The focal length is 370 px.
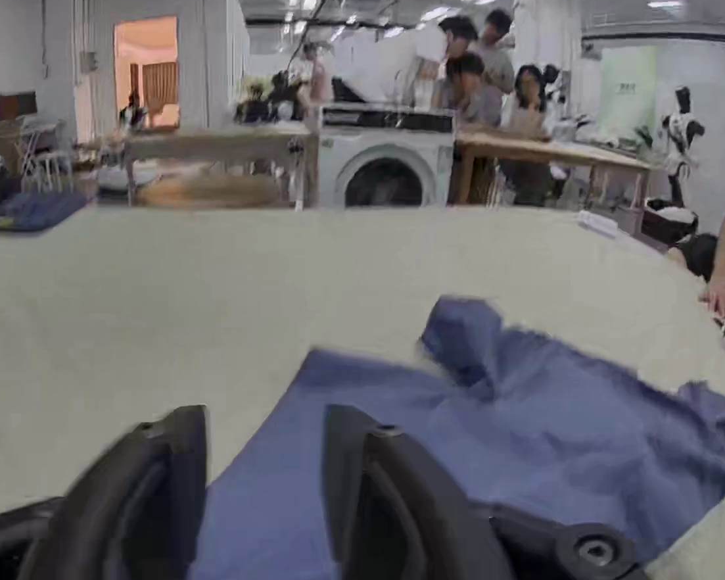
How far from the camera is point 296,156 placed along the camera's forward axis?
157.5 centimetres

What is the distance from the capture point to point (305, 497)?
0.272m

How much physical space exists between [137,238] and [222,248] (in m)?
0.209

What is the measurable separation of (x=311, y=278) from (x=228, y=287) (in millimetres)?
138

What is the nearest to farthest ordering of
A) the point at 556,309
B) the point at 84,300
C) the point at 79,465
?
the point at 79,465 < the point at 84,300 < the point at 556,309

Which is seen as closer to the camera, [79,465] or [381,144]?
[79,465]

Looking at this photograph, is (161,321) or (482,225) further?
(482,225)

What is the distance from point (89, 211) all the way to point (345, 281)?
2.552 feet

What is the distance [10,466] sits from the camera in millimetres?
201

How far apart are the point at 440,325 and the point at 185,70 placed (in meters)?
6.283

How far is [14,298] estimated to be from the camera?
1.325 ft

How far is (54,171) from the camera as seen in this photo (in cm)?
308.7

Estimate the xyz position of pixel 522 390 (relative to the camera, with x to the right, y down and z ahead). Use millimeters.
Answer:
(186, 115, 406)

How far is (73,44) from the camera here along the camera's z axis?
3.491 metres

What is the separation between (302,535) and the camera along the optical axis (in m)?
0.243

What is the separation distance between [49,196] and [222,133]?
735 millimetres

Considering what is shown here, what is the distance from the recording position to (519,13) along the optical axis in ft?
17.456

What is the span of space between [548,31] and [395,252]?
6.967 m

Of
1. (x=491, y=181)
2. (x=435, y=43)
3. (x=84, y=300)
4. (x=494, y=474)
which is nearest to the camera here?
(x=494, y=474)

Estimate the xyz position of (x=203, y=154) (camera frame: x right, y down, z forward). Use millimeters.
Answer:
(-634, -556, 1355)

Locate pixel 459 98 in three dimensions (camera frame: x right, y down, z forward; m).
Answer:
(0.692, -1.200, 2.223)

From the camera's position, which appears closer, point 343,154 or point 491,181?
point 343,154

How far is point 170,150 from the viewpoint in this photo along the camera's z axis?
1.300m
